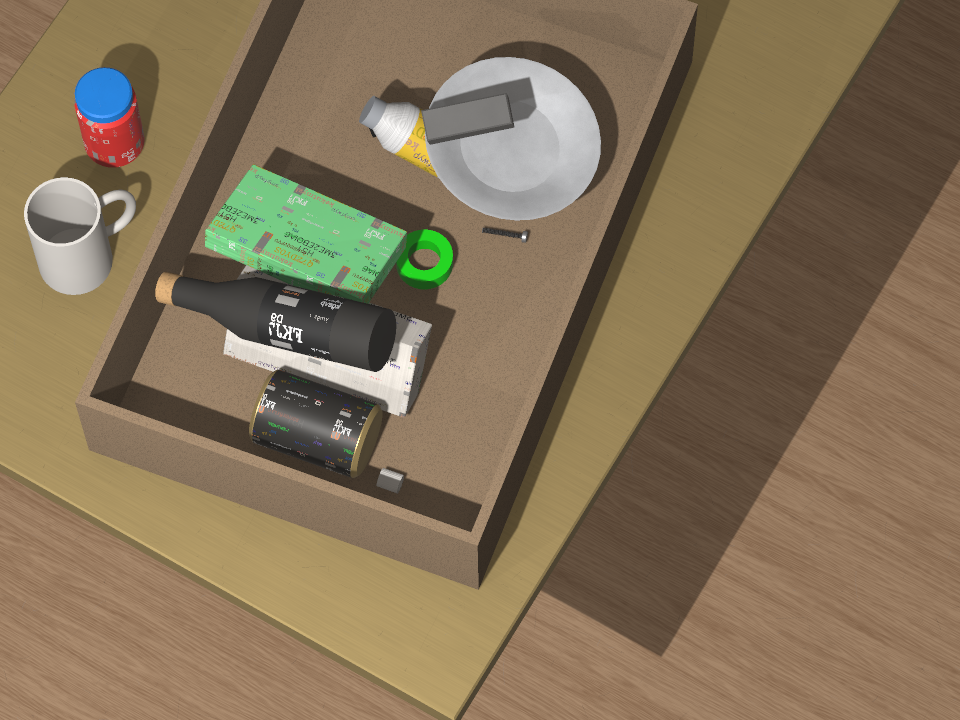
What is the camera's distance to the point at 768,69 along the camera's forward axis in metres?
3.549

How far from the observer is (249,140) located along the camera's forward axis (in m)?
3.519

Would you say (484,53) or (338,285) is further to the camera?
(484,53)

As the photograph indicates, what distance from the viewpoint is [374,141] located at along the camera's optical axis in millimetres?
3517

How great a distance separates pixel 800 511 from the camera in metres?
4.305

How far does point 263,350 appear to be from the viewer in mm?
3388

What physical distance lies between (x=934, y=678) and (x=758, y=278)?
56.0 centimetres

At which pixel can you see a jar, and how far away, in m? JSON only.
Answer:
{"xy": [109, 117], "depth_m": 3.412}

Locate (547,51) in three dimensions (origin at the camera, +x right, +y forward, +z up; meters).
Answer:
(0.068, 3.556, 0.310)

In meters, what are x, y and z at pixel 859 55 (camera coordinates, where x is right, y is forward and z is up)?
(0.381, 3.555, 0.306)

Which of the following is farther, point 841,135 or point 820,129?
point 841,135

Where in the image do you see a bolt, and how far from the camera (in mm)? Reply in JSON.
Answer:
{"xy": [506, 233], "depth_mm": 3468}

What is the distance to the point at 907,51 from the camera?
179.27 inches

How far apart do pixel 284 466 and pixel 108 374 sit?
0.662 feet

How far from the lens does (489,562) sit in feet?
10.965

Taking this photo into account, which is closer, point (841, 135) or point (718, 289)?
point (718, 289)

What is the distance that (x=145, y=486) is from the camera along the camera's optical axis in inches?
132.95

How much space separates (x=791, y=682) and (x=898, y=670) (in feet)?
0.423

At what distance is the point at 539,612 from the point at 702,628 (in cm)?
19.7
